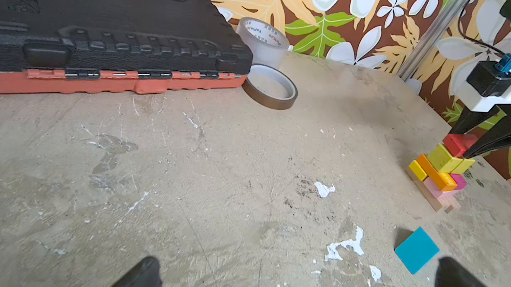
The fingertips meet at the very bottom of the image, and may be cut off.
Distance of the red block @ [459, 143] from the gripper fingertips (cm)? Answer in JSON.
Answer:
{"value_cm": 38.3}
